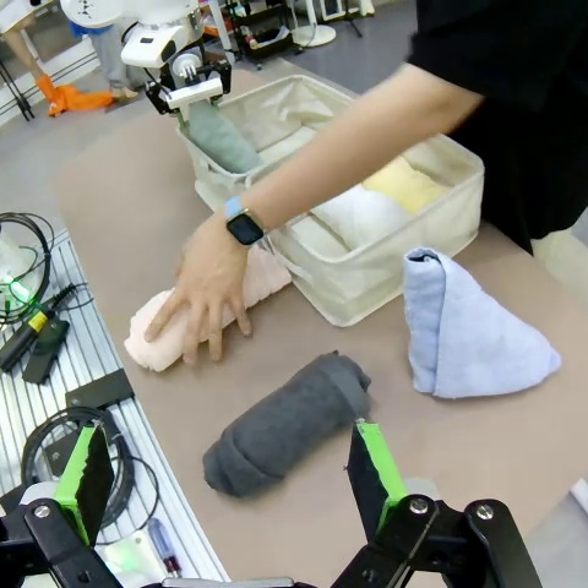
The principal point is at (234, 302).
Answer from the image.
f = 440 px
Input: Identify the dark grey roll and give its position relative to the camera as x, y, z in centimetres, using the axes x right, y down, z forward.
Output: (2.7, 15.2, 45.0)
